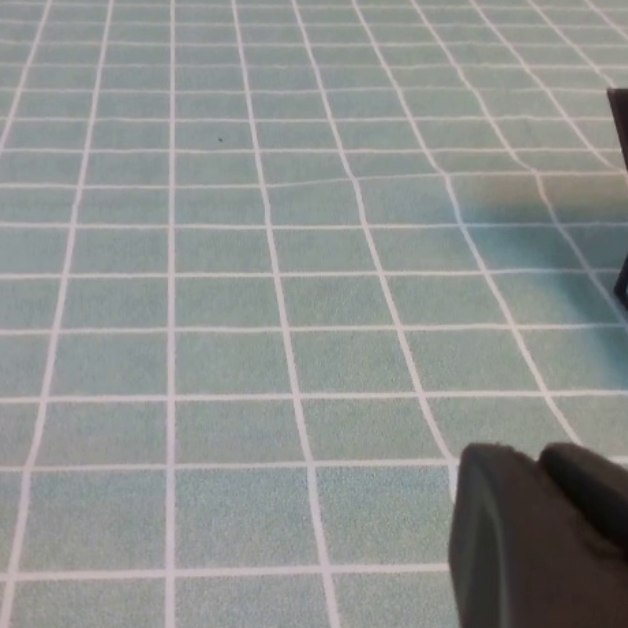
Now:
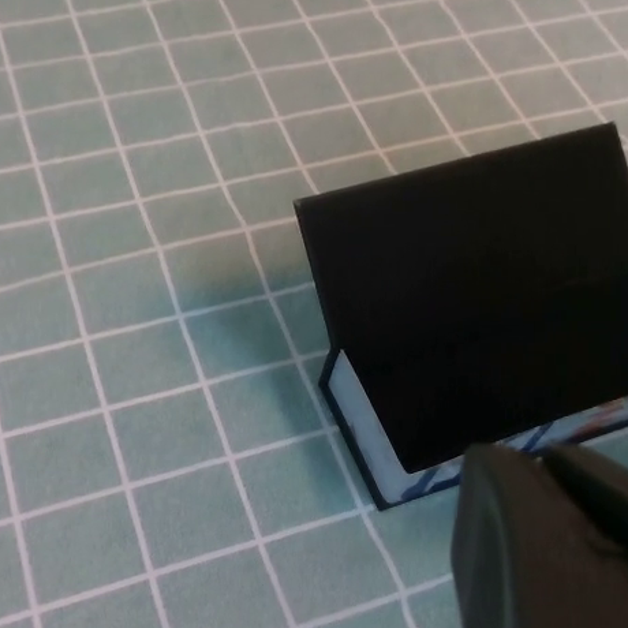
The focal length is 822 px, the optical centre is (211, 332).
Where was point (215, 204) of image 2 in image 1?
[502, 161]
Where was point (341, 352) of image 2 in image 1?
out of view
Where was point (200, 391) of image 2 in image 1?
[480, 276]
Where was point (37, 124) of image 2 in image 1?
[336, 98]
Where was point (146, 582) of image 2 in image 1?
[415, 399]
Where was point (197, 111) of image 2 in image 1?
[487, 105]
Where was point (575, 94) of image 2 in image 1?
out of view
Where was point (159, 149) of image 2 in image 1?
[448, 123]
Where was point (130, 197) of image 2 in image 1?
[418, 147]
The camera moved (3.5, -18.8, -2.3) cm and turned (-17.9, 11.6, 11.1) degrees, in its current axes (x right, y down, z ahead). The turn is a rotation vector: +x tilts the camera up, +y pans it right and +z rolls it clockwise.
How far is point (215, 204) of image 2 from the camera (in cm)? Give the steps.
Same point in image 1: (502, 161)
Lens distortion: small
Without the rotation = (502, 161) rotated by (17.9, -11.6, -11.1) degrees = (283, -163)
Disparity in y = -163 - 204 = -367 px
Pixels from centre = -163 - 332 = -495 px
Depth = (focal length * move down - pixels from centre * move ahead) / disparity = (822 * (-18.8) - (-495) * (-2.3)) / (-367) = (-15453.6 - 1138.5) / (-367) = -16592.1 / (-367) = 45.2 cm
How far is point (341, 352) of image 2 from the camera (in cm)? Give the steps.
Same point in image 1: out of view, so can't triangulate
Depth ≈ 36.4 cm
